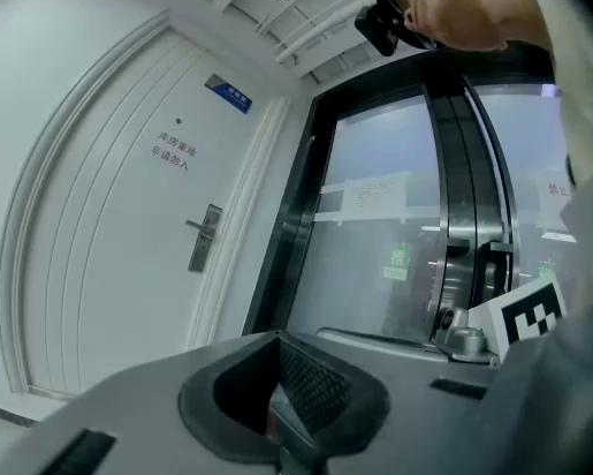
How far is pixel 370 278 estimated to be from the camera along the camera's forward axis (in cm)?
74.6

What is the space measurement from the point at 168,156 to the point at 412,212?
1.13 meters

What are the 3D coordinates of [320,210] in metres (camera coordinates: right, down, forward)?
(0.142, -0.159, 1.021)

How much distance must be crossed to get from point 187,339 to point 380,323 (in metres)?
0.91

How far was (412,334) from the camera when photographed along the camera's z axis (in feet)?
1.88

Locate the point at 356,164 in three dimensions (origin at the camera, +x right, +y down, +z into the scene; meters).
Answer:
(0.359, -0.432, 0.990)

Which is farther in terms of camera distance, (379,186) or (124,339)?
(379,186)

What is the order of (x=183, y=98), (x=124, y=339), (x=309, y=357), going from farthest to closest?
(x=183, y=98) → (x=124, y=339) → (x=309, y=357)

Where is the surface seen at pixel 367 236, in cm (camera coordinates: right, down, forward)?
(34.2, -0.5, 81.7)

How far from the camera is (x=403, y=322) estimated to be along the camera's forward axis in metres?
0.61

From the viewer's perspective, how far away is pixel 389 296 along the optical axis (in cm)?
67.5

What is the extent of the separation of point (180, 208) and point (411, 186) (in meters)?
1.09

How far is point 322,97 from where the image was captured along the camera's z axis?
126.7cm

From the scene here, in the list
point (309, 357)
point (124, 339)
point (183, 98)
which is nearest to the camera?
point (309, 357)

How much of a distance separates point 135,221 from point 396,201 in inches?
46.05

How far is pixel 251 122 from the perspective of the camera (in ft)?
3.05

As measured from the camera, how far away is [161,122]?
583 mm

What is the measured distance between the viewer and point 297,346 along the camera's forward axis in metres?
0.09

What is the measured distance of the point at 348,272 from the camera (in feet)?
2.65

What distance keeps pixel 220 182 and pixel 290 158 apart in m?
0.53

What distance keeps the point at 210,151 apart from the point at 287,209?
0.53 m

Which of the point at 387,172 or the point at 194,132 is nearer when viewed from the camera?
the point at 194,132

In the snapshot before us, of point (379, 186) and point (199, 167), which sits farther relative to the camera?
point (379, 186)
